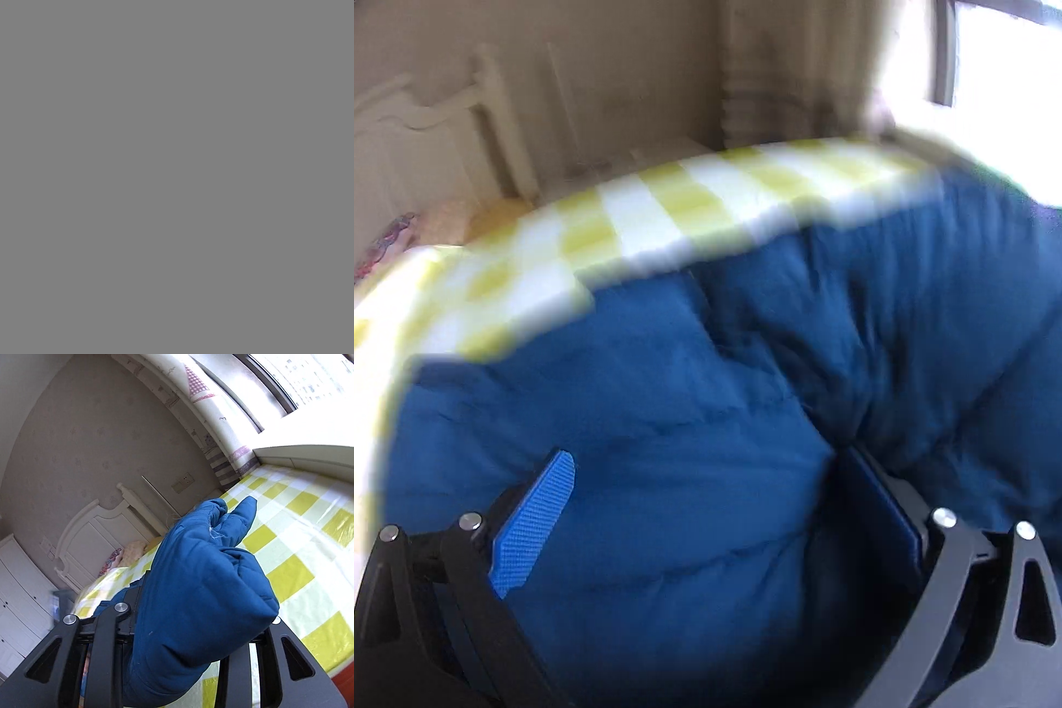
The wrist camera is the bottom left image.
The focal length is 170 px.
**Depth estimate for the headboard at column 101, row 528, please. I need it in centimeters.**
144.1 centimeters.

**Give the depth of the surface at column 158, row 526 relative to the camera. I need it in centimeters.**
About 138.9 centimeters.

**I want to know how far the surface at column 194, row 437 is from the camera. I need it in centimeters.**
90.3 centimeters from the camera.

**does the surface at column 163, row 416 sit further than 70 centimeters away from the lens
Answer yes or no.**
yes

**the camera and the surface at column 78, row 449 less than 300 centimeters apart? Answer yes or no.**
yes

